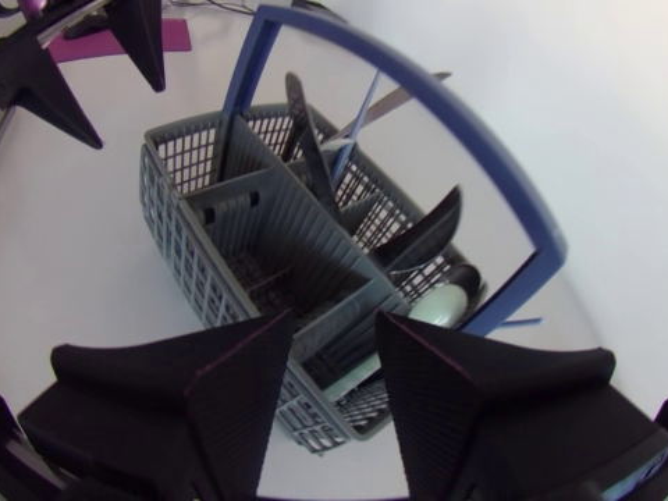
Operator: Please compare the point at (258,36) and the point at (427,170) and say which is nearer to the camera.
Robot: the point at (258,36)
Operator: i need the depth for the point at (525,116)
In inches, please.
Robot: 20.9 in
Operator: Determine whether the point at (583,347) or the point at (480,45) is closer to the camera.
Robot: the point at (583,347)
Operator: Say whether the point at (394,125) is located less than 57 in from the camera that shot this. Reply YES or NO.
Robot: YES
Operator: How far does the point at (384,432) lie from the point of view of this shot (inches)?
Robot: 9.4 in
